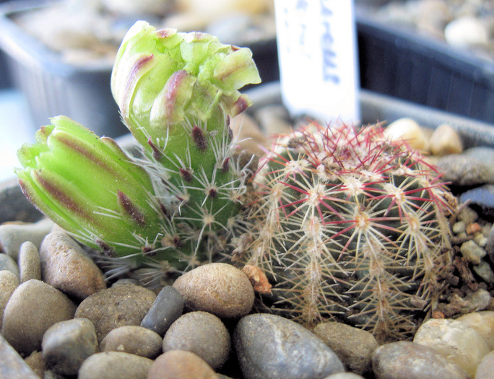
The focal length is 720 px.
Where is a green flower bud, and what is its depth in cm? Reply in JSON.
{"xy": [178, 81], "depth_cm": 11.0}
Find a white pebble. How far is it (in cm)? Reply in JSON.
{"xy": [453, 342], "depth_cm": 11.0}
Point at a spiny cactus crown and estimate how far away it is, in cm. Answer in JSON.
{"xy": [348, 228], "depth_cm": 11.2}
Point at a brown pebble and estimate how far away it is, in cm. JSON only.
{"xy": [116, 307], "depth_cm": 11.4}
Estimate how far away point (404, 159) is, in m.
0.124
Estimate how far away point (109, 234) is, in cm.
11.8
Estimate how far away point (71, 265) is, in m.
0.118
